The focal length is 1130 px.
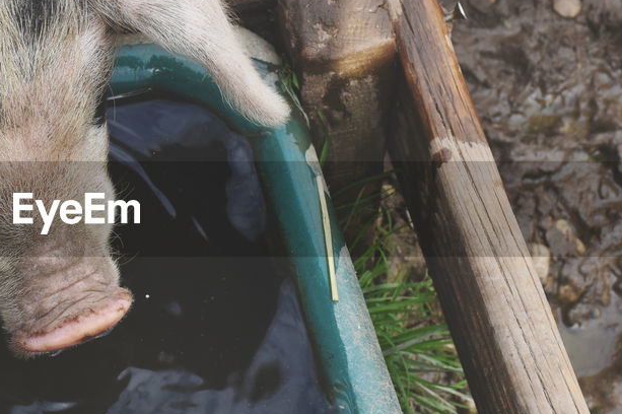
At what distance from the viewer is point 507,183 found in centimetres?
315

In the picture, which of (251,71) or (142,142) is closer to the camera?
(251,71)

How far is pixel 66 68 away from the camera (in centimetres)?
202

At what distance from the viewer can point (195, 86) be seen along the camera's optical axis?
8.37 ft

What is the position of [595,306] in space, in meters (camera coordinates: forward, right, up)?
(3.08, 0.74, -0.26)

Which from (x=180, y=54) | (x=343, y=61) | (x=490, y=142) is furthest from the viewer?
(x=490, y=142)

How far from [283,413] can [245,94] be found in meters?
0.68

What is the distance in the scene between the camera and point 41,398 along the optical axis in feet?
7.54

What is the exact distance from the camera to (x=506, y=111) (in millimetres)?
3232

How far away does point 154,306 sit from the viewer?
8.02ft

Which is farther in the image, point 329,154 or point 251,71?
point 329,154

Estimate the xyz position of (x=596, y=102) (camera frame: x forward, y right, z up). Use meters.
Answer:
(3.29, 0.79, 0.29)

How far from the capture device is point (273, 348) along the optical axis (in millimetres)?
2386

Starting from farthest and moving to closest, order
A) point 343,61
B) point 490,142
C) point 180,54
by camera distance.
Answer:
point 490,142 → point 343,61 → point 180,54

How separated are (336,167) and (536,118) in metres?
0.81

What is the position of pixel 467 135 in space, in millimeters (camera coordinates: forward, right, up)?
(2367, 316, 146)

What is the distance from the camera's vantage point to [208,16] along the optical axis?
2022 millimetres

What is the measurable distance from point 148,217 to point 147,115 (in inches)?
9.6

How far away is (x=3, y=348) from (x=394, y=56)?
104cm

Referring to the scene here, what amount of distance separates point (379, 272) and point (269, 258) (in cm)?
51

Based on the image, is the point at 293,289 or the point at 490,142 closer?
the point at 293,289

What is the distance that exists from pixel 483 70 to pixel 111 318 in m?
1.49

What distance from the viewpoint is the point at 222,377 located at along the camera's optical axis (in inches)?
93.4
